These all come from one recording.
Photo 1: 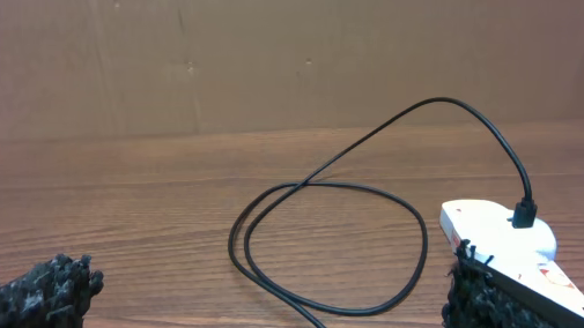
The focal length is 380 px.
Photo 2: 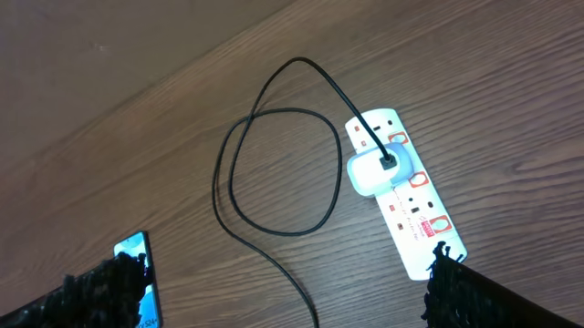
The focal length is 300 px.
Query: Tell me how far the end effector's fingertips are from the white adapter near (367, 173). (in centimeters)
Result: 25.5cm
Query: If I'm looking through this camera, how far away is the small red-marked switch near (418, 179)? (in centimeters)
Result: 34.1cm
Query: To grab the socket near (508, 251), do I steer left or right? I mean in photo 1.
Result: right
